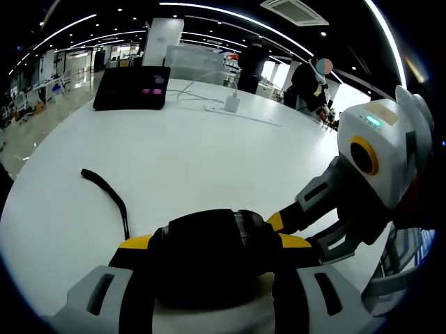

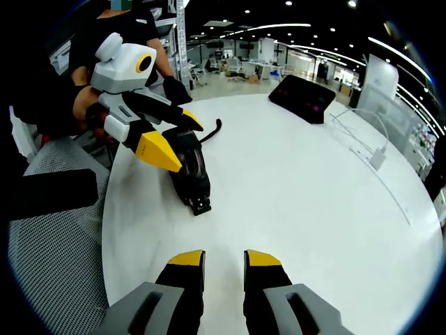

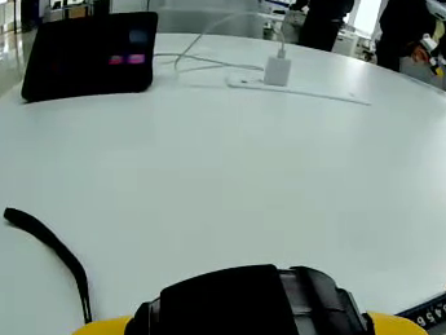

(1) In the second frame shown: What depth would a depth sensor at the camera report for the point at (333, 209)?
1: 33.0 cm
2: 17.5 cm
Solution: 2
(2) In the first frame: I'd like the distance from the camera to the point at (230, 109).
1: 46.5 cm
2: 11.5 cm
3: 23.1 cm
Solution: 1
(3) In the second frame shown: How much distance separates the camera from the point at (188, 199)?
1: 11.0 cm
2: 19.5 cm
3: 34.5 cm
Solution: 2
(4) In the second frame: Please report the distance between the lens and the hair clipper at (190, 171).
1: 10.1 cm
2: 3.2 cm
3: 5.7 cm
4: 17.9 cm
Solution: 4
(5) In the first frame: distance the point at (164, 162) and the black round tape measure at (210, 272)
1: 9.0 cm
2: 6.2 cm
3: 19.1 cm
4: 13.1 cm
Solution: 3
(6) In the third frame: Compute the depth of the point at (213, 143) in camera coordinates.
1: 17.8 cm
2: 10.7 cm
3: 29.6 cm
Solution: 3
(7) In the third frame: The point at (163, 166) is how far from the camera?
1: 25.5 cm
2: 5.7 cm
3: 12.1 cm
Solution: 1
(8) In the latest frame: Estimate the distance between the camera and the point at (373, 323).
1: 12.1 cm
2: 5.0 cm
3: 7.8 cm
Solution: 3
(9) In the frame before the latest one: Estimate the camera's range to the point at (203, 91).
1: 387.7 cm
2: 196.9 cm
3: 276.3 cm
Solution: 3
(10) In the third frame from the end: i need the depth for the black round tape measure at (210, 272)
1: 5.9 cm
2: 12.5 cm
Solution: 1
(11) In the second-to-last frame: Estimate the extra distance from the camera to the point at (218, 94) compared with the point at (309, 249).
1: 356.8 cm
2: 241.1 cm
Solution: 2
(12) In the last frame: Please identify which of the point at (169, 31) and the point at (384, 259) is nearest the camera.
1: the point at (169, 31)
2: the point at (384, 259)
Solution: 2
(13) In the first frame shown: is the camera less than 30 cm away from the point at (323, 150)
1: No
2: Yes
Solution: 1
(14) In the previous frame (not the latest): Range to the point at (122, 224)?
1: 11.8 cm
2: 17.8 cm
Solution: 2
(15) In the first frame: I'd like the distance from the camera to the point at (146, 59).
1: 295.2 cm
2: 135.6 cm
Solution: 1
